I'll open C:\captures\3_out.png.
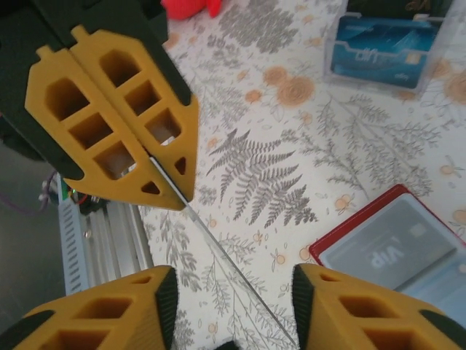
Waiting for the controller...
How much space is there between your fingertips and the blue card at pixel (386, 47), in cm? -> 29.1
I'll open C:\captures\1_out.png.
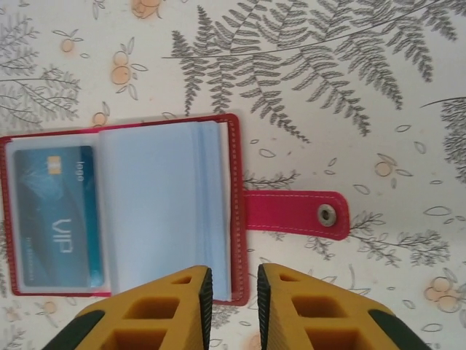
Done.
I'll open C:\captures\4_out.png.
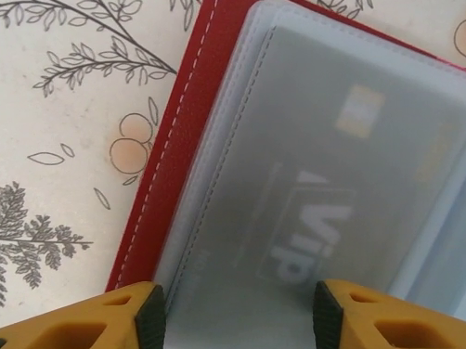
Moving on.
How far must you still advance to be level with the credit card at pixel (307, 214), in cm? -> 0.6
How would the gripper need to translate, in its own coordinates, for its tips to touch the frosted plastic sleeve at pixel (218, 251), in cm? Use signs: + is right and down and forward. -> (-0.5, -1.3, 0.4)
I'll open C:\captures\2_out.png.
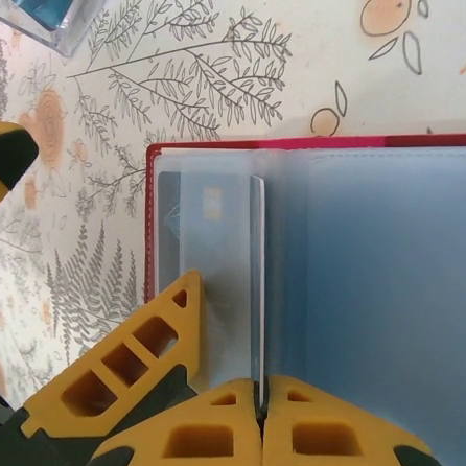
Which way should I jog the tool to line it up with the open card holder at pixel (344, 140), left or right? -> right
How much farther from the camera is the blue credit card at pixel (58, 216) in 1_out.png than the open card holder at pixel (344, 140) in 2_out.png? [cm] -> 6.6
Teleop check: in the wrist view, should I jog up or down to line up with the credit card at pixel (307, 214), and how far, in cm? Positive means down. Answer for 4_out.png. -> -2.2
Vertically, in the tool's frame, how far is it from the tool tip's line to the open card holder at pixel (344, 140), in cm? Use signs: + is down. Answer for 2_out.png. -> -5.0
